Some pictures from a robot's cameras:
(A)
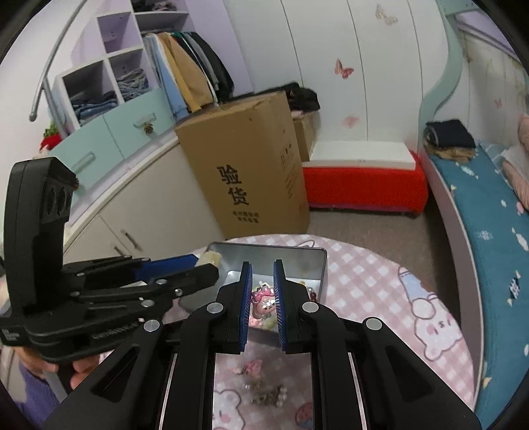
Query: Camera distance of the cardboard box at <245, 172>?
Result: 0.852 m
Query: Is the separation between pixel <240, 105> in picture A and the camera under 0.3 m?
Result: no
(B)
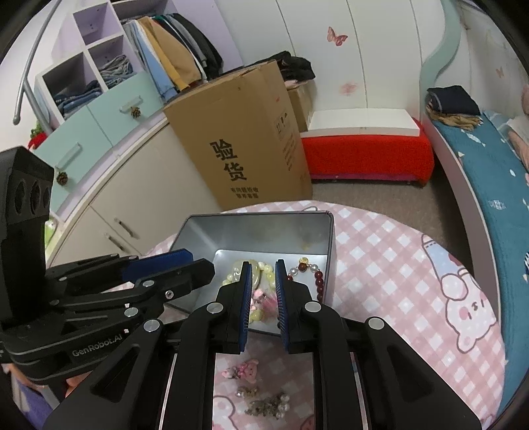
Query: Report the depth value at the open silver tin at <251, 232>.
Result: 0.196 m
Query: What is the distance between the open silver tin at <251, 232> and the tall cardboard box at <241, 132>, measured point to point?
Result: 0.626 m
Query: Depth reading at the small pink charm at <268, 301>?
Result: 0.182 m
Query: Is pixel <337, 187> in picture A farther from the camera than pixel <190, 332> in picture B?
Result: yes
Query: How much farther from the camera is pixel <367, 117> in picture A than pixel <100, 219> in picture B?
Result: 0.514 m
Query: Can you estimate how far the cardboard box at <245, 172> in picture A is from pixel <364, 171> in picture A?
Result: 0.662 m
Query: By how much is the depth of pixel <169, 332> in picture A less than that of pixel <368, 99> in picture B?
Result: 0.936 m
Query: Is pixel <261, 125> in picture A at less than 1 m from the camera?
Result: yes
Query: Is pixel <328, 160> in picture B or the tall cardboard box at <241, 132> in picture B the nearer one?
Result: the tall cardboard box at <241, 132> in picture B
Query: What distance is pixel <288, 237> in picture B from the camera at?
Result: 0.188 m
